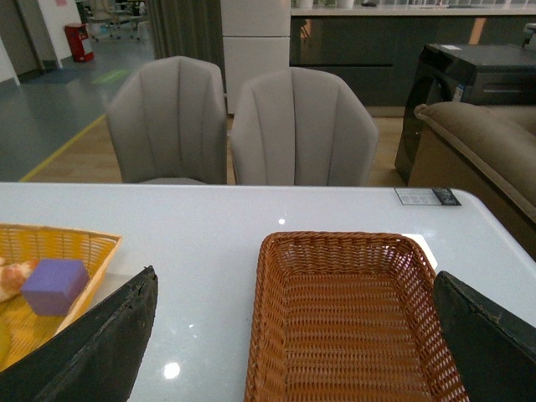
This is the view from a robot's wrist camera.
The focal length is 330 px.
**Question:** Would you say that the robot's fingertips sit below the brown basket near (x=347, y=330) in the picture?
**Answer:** no

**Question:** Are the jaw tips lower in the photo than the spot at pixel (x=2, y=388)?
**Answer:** no

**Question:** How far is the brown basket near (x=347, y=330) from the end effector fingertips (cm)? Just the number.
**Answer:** 40.6

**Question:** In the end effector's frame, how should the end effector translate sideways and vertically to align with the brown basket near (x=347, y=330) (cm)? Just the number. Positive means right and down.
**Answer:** (10.1, 31.3)

